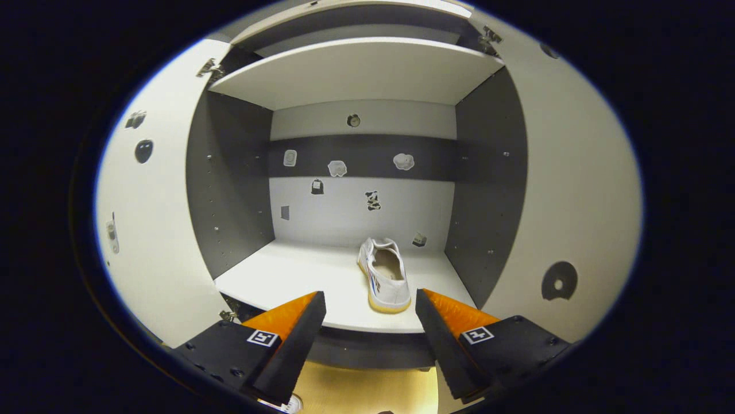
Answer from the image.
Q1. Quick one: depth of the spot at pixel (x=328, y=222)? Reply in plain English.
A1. It's about 46.5 centimetres away.

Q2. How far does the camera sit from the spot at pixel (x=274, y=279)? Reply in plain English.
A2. It's roughly 30.8 centimetres from the lens.

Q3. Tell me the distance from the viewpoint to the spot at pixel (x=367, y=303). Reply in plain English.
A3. 26.3 centimetres, roughly.

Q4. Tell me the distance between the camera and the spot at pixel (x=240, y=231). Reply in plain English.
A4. Somewhere near 34.4 centimetres.

